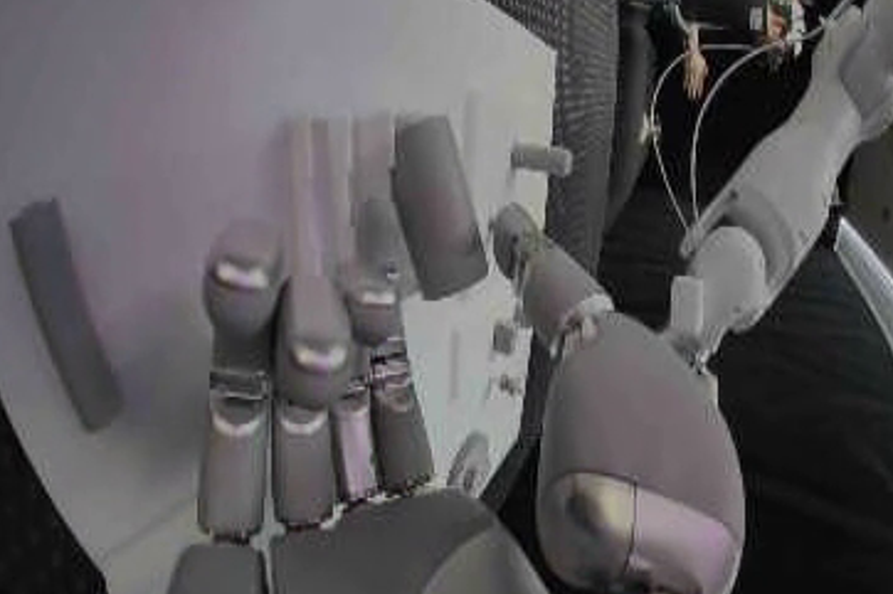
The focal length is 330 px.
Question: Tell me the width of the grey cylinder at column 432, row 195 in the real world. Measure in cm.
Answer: Approx. 3.0 centimeters

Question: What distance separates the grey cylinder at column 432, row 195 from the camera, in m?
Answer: Approx. 0.133 meters

